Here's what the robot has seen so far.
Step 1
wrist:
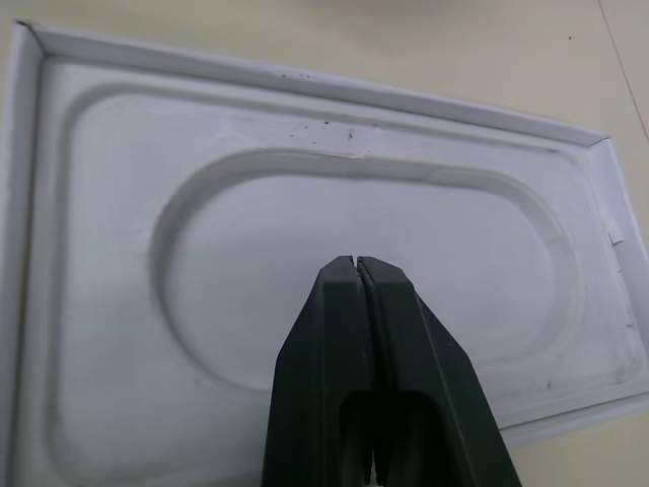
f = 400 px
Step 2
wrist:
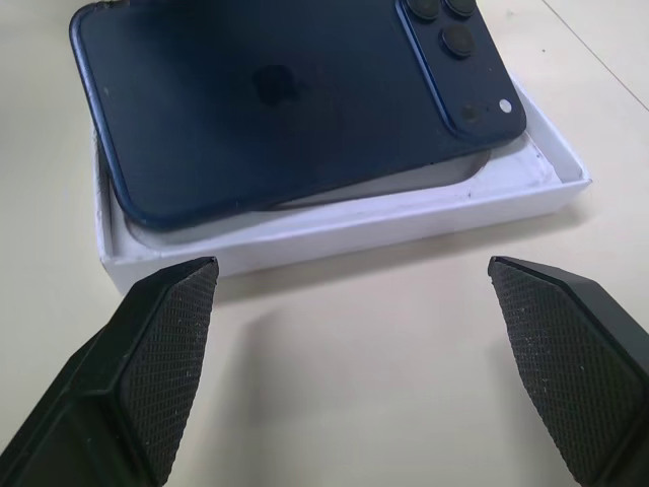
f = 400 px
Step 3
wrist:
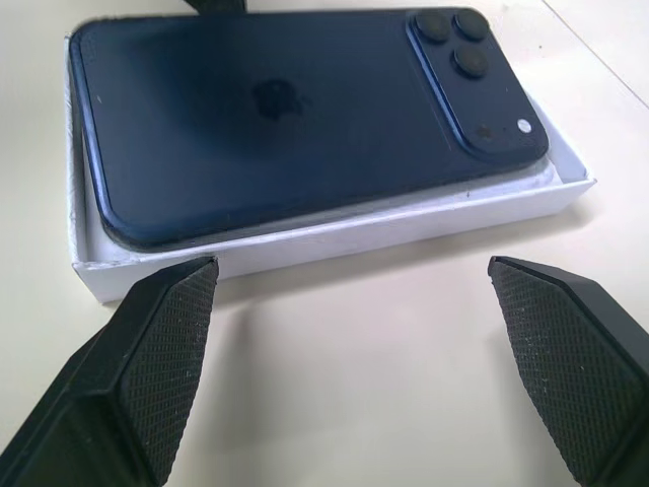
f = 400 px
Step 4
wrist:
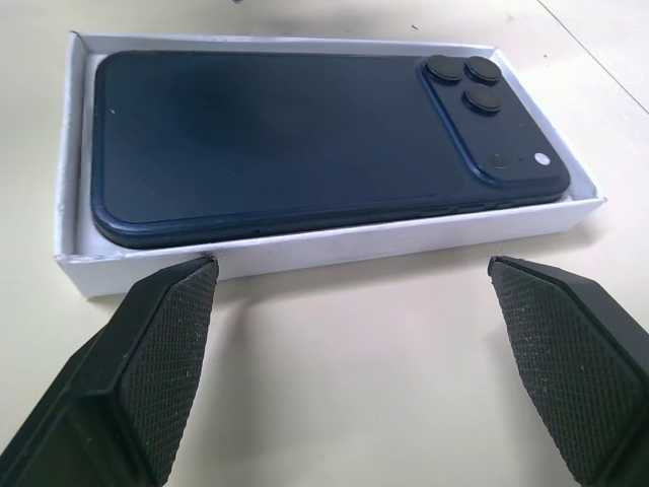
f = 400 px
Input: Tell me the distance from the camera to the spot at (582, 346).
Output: 67 millimetres
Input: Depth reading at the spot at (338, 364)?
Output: 115 millimetres
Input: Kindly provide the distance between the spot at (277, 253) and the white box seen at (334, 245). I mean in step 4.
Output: 16 millimetres
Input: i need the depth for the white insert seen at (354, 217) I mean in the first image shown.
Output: 110 millimetres
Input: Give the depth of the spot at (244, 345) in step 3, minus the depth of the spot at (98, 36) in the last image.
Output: -31 millimetres
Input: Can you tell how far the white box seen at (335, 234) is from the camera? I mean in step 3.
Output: 117 millimetres
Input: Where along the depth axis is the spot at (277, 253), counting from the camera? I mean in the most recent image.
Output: 107 millimetres
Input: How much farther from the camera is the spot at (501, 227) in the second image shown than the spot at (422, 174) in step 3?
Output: 35 millimetres
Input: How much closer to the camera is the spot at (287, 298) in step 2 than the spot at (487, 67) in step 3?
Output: 22 millimetres
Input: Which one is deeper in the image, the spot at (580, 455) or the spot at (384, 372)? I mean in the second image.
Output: the spot at (384, 372)
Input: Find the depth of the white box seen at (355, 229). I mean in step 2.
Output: 126 millimetres
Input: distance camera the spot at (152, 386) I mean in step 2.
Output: 64 millimetres
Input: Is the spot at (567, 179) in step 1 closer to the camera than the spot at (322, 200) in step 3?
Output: nope
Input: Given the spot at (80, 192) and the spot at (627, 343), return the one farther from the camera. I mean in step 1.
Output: the spot at (627, 343)
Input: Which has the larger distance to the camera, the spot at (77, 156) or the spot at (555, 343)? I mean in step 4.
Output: the spot at (77, 156)
